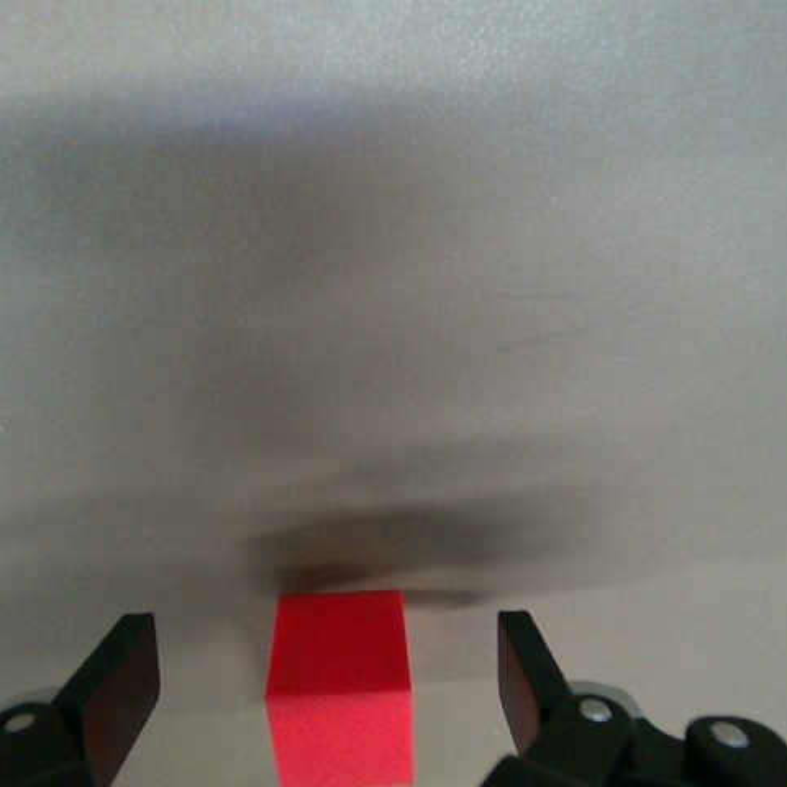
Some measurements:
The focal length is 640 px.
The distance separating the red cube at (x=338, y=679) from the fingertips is 1.4 cm.
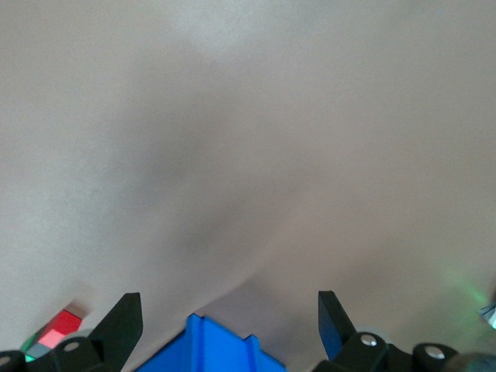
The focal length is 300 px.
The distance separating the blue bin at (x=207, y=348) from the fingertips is 33.2 cm.
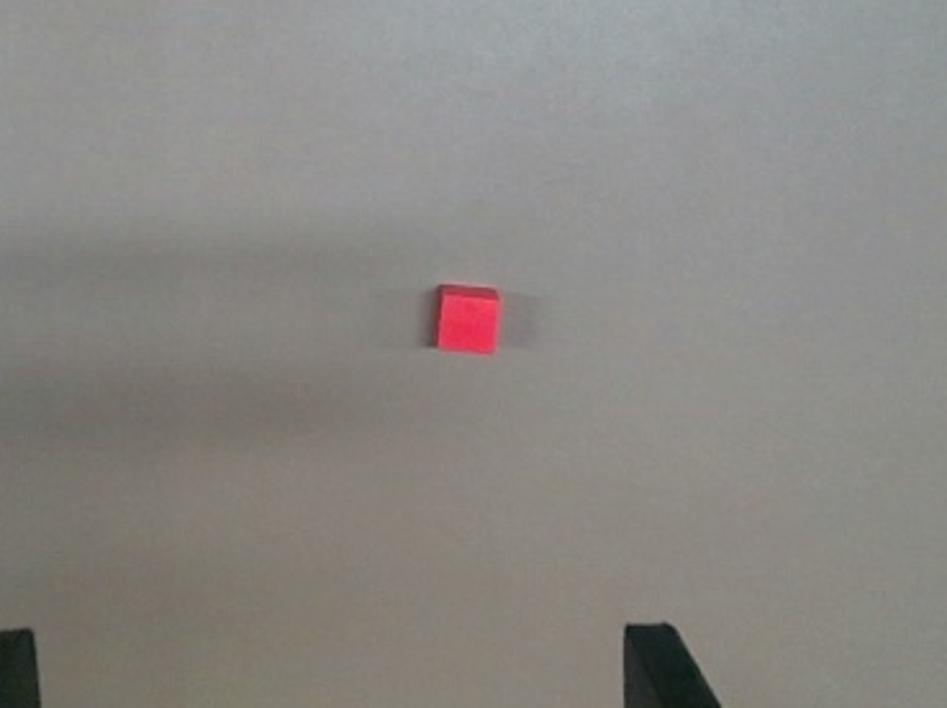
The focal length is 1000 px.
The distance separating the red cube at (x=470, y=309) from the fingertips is 44.4 cm.
